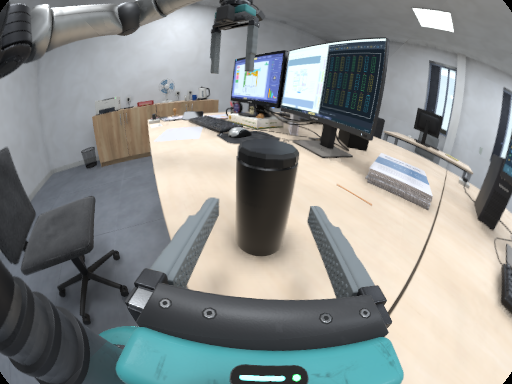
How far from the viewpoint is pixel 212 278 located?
20.7 cm

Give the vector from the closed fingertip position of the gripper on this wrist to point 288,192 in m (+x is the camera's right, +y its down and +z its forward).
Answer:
(0.028, -0.016, 0.036)

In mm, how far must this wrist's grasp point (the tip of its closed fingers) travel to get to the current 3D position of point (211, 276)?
114

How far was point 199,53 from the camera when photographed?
2.576 metres

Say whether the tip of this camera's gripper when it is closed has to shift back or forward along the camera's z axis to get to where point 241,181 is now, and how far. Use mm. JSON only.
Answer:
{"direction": "forward", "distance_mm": 33}

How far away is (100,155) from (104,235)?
1.742m

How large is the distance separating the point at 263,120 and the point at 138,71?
9.122ft

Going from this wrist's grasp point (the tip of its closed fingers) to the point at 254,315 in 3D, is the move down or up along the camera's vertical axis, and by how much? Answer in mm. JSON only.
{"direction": "down", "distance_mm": 22}

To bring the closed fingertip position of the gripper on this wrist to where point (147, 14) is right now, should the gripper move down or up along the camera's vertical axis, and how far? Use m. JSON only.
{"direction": "up", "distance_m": 0.404}

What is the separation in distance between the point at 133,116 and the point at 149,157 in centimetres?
69.4

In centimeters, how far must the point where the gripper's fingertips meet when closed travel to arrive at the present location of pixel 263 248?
8.7

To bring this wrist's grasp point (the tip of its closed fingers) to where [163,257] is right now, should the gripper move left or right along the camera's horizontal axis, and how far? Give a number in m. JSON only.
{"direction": "left", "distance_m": 0.054}

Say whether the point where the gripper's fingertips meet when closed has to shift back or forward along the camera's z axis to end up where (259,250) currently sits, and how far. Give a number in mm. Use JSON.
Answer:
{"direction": "forward", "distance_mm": 68}

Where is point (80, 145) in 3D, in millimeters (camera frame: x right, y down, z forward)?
(-2980, -790, 2147)

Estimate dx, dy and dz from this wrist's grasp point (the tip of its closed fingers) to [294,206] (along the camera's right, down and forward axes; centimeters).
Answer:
(6.6, 1.1, 18.9)

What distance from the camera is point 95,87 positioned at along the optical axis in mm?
1897

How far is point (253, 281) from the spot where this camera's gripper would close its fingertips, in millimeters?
100

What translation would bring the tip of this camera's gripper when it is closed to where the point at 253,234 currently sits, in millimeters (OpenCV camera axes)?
(-10, 35, 56)

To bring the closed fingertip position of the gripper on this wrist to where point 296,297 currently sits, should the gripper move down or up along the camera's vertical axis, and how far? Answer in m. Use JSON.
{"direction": "down", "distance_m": 0.105}

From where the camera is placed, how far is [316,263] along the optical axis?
236 mm
